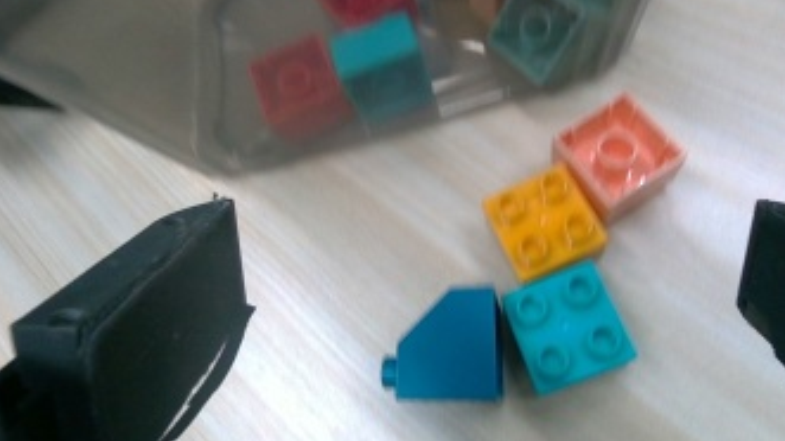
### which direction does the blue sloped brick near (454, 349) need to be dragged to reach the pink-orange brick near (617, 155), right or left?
Right.

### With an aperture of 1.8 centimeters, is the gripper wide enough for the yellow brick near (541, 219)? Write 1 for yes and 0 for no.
0

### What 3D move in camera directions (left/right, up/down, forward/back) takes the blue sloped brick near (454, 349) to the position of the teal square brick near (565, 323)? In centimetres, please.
Right: 3.4 centimeters, then up: 0.5 centimeters, then forward: 0.9 centimeters.

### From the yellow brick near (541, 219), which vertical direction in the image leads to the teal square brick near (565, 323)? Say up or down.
Down.

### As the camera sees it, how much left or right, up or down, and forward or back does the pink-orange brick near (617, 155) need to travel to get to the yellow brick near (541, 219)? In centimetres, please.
Left: 2.7 centimeters, then down: 2.2 centimeters, then back: 0.5 centimeters.

